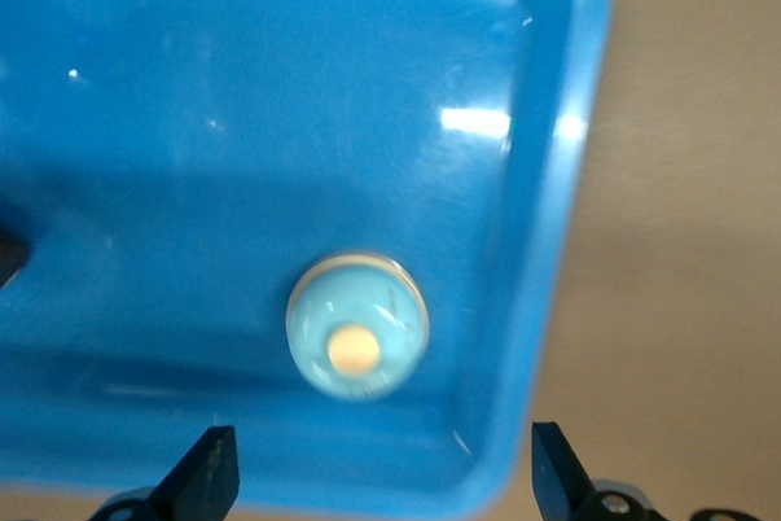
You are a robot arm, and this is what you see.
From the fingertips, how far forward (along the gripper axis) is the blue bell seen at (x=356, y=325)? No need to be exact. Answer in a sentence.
Ignoring sideways offset, the blue bell seen at (x=356, y=325) is ahead of the fingertips along the approach axis by 4 cm.

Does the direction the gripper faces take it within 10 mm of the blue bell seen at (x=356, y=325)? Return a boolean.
false

